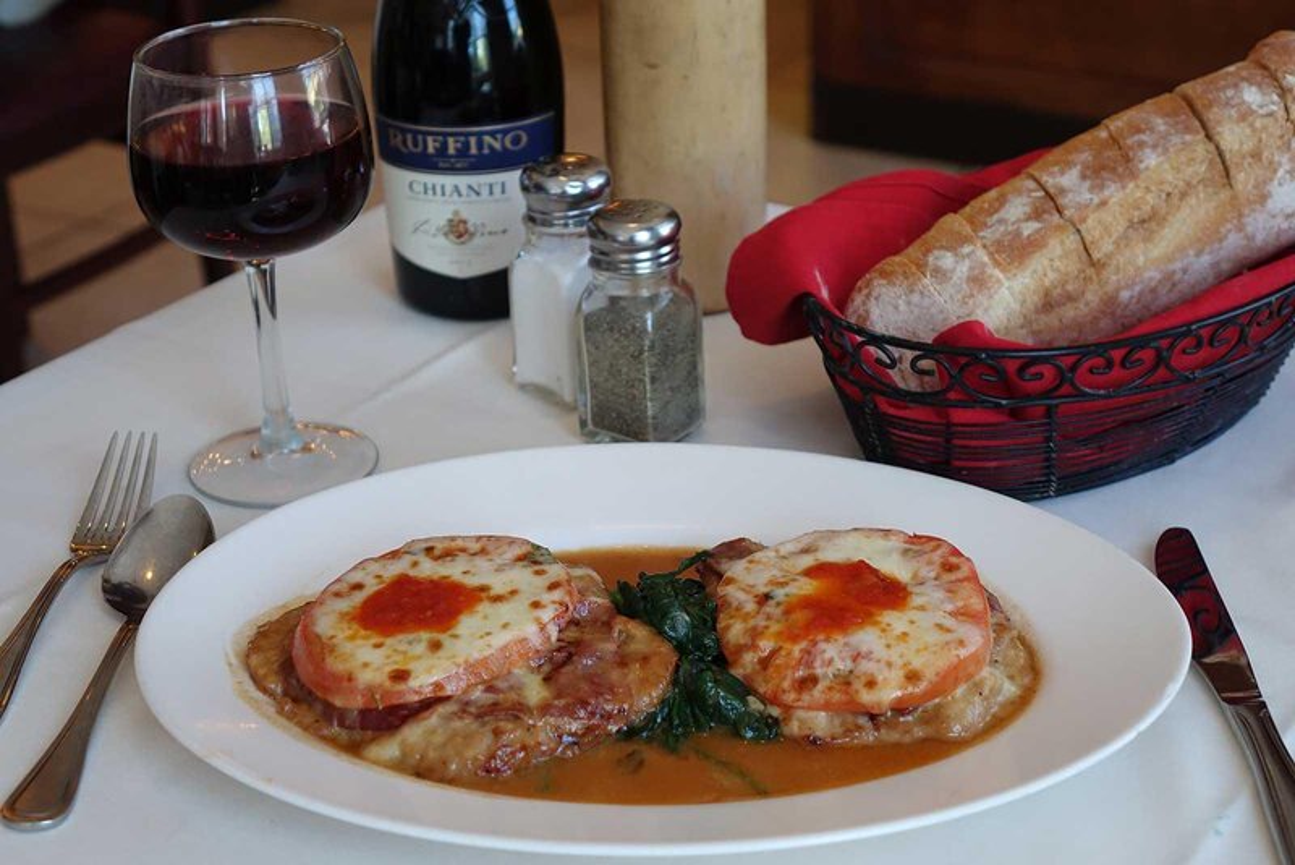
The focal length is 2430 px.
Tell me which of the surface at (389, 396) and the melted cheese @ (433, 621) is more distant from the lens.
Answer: the surface at (389, 396)
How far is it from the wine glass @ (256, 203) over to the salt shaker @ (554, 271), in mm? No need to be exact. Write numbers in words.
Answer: one hundred twenty-eight millimetres
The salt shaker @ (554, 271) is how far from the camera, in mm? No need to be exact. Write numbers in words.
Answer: nine hundred eighteen millimetres
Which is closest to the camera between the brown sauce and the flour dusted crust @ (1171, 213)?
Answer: the brown sauce
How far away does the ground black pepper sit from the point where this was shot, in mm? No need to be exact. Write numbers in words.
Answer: eight hundred seventy-seven millimetres
